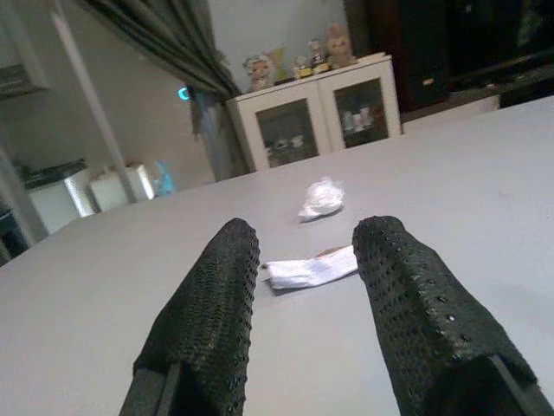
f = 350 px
Q: What's the depth to pixel [523, 299]? Use a full sentence.
A: Pixel [523, 299] is at a depth of 23.2 centimetres.
Q: What distance is pixel [415, 308] from the camera at? Use a full sentence.
A: Along the camera's viewing axis, pixel [415, 308] is 6.5 centimetres out.
Q: depth from camera for pixel [206, 324]
Use a full sentence.
A: The distance between the lens and pixel [206, 324] is 6.1 centimetres.
